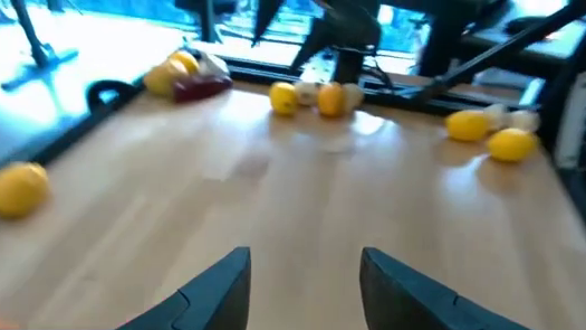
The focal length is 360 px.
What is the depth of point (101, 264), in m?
0.381
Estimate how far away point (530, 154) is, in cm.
58.4
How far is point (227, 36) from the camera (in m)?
2.653
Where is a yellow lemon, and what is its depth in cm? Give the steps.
Location: (17, 186)
Edges: (17, 162), (17, 217)
Span in pixels = 217 - 162 = 55 px
Physical span: about 6.4 cm
Distance = focal length * physical span / span in pixels = 360 * 6.4 / 55 = 41.9 cm
